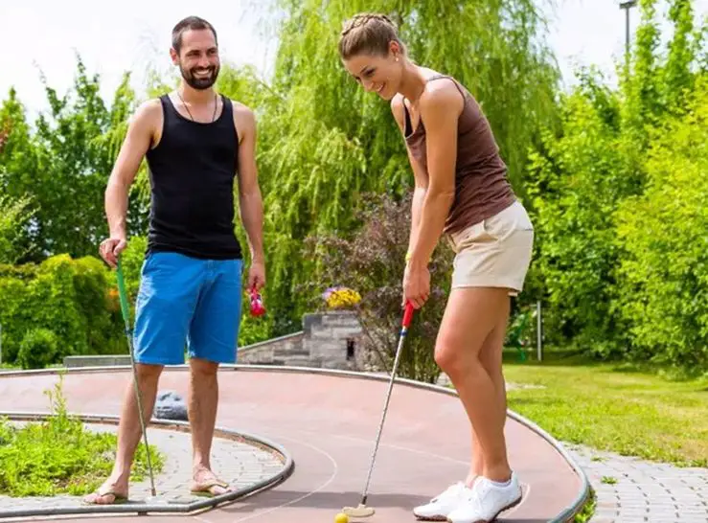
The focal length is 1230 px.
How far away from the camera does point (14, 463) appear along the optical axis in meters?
5.45

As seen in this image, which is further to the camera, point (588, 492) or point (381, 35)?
point (588, 492)

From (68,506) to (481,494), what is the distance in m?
1.54

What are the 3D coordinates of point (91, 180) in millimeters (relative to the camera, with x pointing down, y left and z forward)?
(-1996, 6472, 30391)

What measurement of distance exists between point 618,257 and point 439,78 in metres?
12.5

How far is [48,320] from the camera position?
15062 millimetres

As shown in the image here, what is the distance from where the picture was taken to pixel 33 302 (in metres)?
15.1

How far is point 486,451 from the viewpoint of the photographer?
4102 millimetres

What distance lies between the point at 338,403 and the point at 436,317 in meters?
3.10

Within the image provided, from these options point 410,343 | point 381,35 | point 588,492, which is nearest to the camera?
point 381,35

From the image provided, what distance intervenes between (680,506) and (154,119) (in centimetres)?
263

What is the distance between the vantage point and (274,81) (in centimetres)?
1856

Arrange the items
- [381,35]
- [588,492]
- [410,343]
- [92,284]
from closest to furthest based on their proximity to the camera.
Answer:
[381,35] < [588,492] < [410,343] < [92,284]

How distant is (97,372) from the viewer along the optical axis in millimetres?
9453

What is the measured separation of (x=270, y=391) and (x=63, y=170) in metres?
23.2

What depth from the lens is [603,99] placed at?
18422 mm

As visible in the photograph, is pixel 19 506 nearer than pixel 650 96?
Yes

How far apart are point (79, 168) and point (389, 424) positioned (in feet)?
82.8

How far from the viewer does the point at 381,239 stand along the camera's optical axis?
1095 centimetres

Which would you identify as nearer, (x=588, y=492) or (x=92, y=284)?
(x=588, y=492)

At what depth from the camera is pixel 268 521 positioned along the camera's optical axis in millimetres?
4316

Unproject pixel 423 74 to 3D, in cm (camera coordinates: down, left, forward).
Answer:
(-62, -23, 406)

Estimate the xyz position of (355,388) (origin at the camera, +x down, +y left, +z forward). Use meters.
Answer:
(0.81, -0.01, 7.89)
